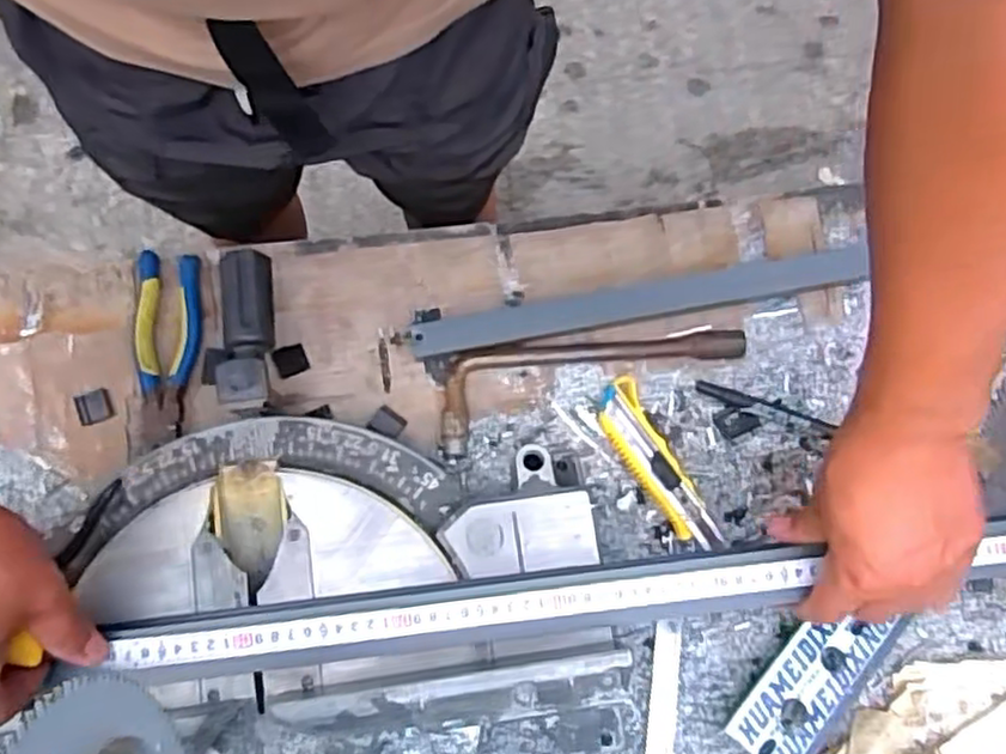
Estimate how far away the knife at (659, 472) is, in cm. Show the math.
Opposite edges: (606, 385), (701, 549)
Actual size parallel to the image plane ≈ 15.1 cm
Size in the image = √((701 − 606)² + (549 − 385)²) = 190 px
Focal length ≈ 810 px
Depth = focal length × actual size / size in the image = 810 × 15.1 / 190 = 64.4 cm
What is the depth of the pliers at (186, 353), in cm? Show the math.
Opposite edges: (156, 252), (148, 448)
Actual size parallel to the image plane ≈ 15.9 cm
Size in the image = √((156 − 148)² + (448 − 252)²) = 196 px
Depth = focal length × actual size / size in the image = 810 × 15.9 / 196 = 65.7 cm
